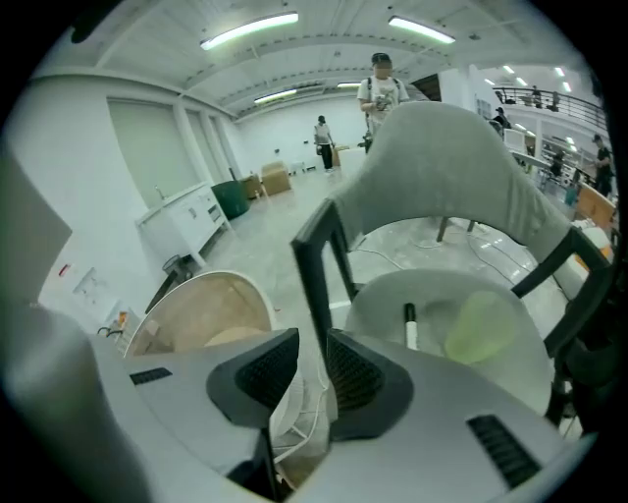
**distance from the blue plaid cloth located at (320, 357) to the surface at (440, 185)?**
No blue plaid cloth in view, so I can't say.

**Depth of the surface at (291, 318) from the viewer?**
0.75 m

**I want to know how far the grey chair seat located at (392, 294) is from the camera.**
0.27 m

